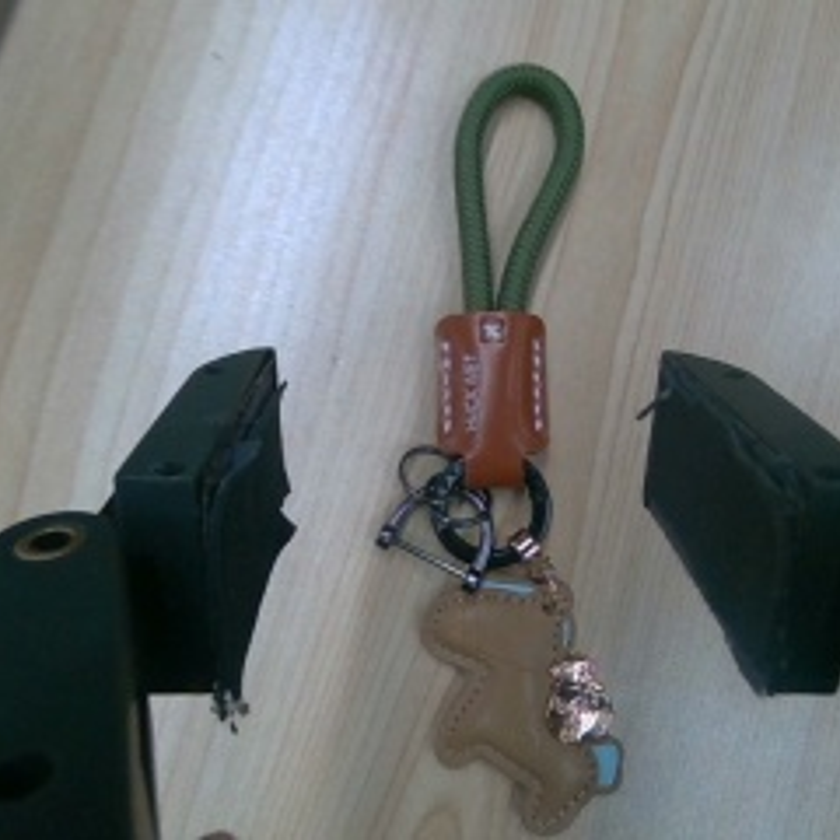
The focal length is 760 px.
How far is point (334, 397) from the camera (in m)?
0.185
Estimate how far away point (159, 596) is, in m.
0.080
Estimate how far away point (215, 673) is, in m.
0.083
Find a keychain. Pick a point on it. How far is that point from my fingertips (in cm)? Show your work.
Where the fingertips would meet: at (453, 387), depth ≈ 10.8 cm
Keychain: at (526, 708), depth ≈ 17.4 cm
Forward = object depth - fingertip depth = 17.4 - 10.8 = 6.6 cm
Right of the fingertips ≈ 2.0 cm
Down from the fingertips ≈ 7.1 cm
Straight-line distance = √(forward² + right² + down²) = √(6.6² + 2.0² + 7.1²) = 9.9 cm
